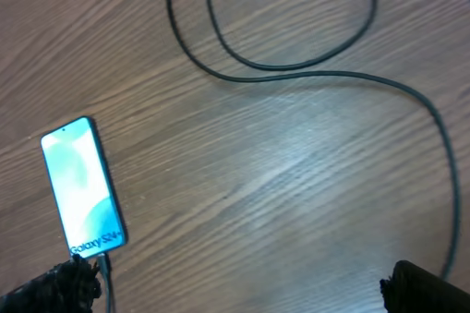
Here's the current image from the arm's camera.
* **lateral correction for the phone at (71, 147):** left
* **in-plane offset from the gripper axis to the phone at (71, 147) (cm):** 21 left, then 6 down
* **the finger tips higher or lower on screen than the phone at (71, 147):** lower
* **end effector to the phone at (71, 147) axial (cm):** 25
